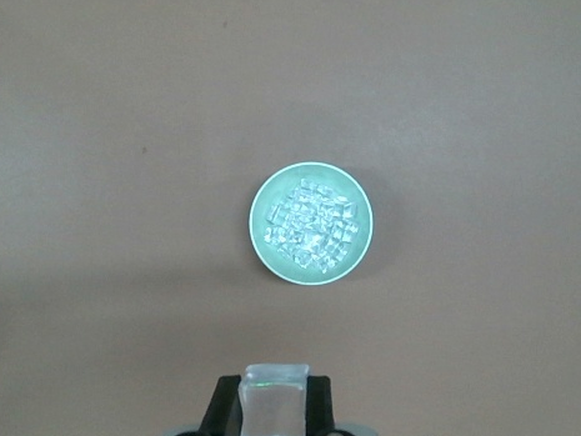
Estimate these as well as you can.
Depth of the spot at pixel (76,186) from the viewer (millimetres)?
around 593 mm
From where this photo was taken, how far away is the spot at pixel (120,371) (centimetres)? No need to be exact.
around 60 cm
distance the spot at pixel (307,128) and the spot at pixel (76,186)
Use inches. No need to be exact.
around 11 in
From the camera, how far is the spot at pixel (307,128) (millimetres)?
around 575 mm
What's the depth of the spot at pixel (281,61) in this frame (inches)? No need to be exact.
around 23 in
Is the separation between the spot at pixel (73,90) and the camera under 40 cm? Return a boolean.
false
